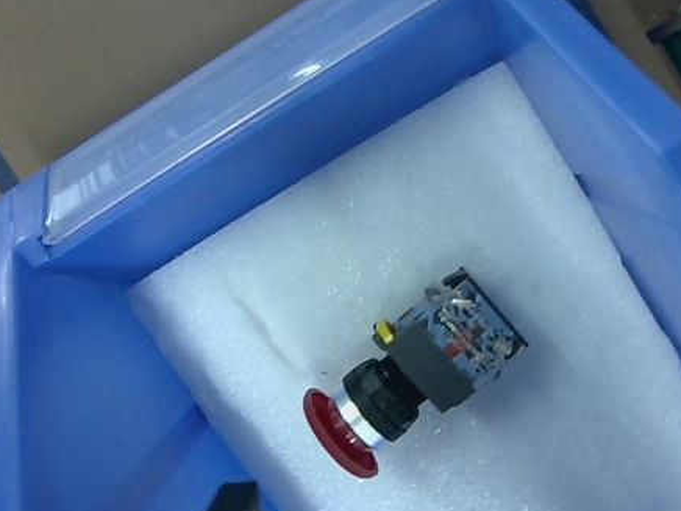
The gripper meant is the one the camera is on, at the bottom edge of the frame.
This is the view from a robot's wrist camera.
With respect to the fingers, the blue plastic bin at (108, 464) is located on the left.
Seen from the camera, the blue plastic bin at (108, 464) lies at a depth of 221 mm.
